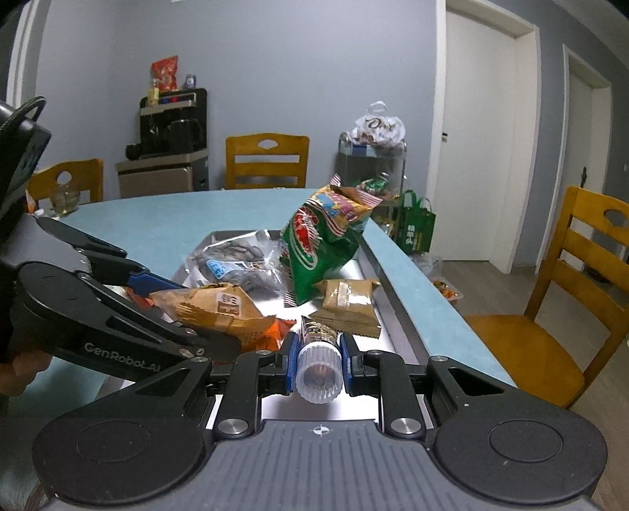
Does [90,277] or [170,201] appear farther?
[170,201]

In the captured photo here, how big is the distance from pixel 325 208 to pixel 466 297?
1.750 metres

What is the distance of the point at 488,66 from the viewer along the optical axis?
1419mm

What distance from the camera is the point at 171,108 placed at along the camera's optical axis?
120.5 centimetres

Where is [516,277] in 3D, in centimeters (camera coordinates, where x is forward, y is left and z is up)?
(198.5, -158.5, -6.6)

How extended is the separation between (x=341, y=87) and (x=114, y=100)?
1.358 metres

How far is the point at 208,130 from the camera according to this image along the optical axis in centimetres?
140.5

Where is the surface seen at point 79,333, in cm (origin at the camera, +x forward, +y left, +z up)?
(7.8, 8.7, -2.3)

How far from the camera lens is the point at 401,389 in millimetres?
73

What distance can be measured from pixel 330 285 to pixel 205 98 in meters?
1.499

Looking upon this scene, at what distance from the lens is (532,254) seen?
2008 mm

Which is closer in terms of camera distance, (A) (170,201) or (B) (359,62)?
(A) (170,201)

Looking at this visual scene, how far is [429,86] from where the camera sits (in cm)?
140.2

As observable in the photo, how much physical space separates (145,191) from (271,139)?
26.44 inches

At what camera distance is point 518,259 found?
2006 mm

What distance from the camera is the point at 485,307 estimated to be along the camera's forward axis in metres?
1.626

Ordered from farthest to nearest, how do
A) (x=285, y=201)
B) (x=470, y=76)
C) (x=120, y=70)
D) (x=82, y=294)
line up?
1. (x=470, y=76)
2. (x=120, y=70)
3. (x=285, y=201)
4. (x=82, y=294)

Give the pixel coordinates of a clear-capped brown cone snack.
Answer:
(318, 353)
